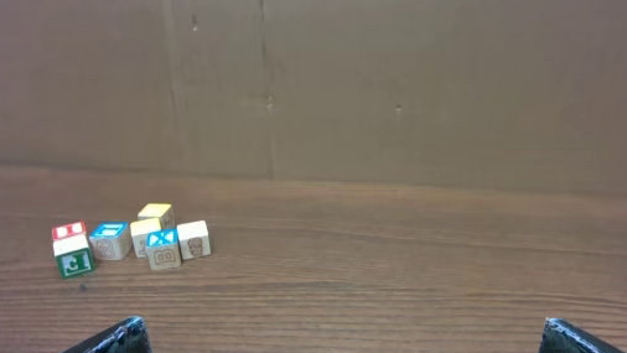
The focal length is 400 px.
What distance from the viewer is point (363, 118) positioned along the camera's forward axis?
596 mm

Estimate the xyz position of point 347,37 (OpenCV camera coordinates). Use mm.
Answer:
(48, -191, 559)

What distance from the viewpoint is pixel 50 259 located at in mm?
457

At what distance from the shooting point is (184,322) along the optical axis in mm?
361

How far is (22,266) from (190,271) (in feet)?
0.60

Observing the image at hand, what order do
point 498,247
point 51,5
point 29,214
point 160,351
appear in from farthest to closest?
1. point 51,5
2. point 29,214
3. point 498,247
4. point 160,351

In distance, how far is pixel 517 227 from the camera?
493mm

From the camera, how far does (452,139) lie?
583mm

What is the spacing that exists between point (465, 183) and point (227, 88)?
389 mm

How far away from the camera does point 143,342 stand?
9.4cm

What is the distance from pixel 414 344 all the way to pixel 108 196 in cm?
48.8

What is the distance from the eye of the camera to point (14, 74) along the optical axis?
67.3 centimetres

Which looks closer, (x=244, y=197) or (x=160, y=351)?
(x=160, y=351)

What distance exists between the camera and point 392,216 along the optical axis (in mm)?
529

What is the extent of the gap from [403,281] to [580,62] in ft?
1.27

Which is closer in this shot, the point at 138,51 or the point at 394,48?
the point at 394,48

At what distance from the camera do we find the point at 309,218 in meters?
0.53

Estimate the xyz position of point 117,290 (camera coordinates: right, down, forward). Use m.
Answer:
(-0.193, 0.113, 0.405)

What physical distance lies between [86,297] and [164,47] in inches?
14.66

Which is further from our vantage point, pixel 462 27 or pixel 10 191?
pixel 10 191

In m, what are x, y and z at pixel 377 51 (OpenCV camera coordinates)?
(0.089, -0.173, 0.558)

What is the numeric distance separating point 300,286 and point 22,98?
588 mm

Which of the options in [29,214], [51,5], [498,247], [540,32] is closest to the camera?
[498,247]
